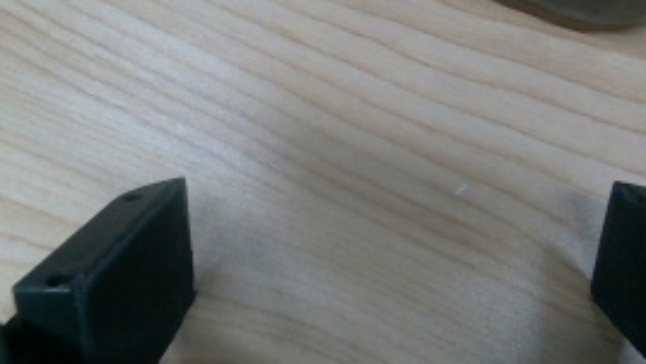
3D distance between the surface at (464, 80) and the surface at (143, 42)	3 inches
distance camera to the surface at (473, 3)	5 inches
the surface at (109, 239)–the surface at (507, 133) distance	3 inches
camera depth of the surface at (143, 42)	5 inches
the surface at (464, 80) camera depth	5 inches
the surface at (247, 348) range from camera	4 inches
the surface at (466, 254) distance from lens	4 inches
